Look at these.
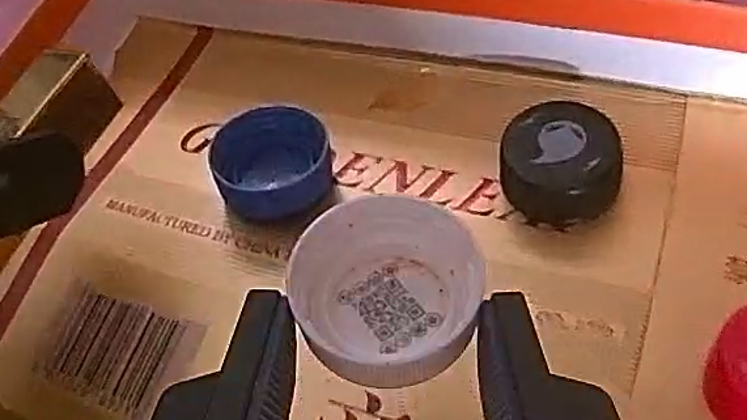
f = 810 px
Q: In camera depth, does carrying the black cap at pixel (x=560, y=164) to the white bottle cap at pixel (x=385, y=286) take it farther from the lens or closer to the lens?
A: Closer
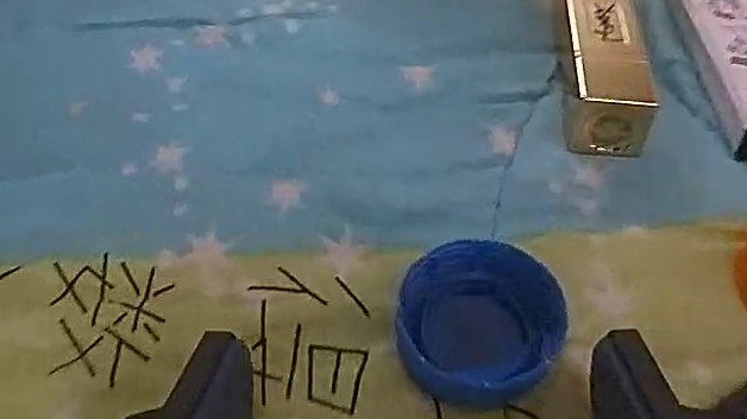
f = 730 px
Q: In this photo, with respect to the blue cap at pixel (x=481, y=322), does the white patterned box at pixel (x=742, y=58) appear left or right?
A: Right
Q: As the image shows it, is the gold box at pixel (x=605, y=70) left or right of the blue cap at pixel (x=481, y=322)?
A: Right
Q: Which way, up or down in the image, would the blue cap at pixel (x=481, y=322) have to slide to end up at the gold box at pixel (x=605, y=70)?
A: Up
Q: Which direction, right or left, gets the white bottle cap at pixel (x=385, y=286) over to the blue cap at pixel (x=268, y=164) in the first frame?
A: Left
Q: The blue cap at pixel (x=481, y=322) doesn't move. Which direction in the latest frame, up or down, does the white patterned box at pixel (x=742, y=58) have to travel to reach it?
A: Down
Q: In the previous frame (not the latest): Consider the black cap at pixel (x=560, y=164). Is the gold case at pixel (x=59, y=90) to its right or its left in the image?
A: Left
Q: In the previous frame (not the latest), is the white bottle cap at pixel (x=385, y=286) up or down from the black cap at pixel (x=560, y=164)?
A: Down
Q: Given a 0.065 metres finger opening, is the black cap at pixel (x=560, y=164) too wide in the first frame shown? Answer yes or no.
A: No
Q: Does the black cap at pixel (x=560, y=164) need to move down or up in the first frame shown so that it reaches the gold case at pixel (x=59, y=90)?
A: Up
